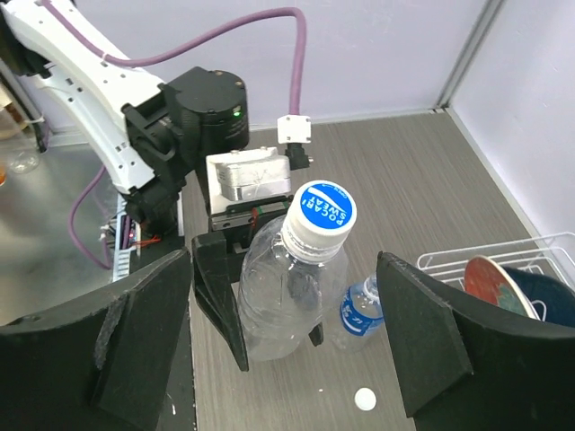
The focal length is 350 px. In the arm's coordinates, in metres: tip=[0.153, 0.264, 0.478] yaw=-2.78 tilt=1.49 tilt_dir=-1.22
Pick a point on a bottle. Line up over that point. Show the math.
Bottle: pixel (294, 269)
Spot straight below the gripper: (274, 312)
Error right in the image ≈ 0.008 m
Error up in the image ≈ 0.009 m
Image right, in the arm's axes = (cos(yaw), sin(yaw)) = (cos(-2.78), sin(-2.78)) = (-0.935, -0.354)
Image up, in the arm's axes = (-sin(yaw), cos(yaw)) = (0.354, -0.935)
Move = error right × image right + error up × image up = 0.008 × (-0.935, -0.354) + 0.009 × (0.354, -0.935) = (-0.004, -0.011) m
Goal = tip + move = (0.153, 0.264) + (-0.004, -0.011) = (0.149, 0.253) m
Length of the move = √((-0.004)² + (-0.011)²) = 0.012 m
Already lined up (within 0.02 m)? 0.012 < 0.02, so yes
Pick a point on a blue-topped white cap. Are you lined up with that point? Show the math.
Blue-topped white cap: pixel (322, 213)
Spot straight below the gripper: (274, 312)
Error right in the image ≈ 0.016 m
Error up in the image ≈ 0.015 m
Image right, in the arm's axes = (cos(yaw), sin(yaw)) = (cos(-2.78), sin(-2.78)) = (-0.935, -0.354)
Image up, in the arm's axes = (-sin(yaw), cos(yaw)) = (0.354, -0.935)
Move = error right × image right + error up × image up = 0.016 × (-0.935, -0.354) + 0.015 × (0.354, -0.935) = (-0.010, -0.020) m
Goal = tip + move = (0.153, 0.264) + (-0.010, -0.020) = (0.143, 0.244) m
Length of the move = √((-0.010)² + (-0.020)²) = 0.022 m
Lined up (within 0.02 m)? 0.022 ≥ 0.02, so no
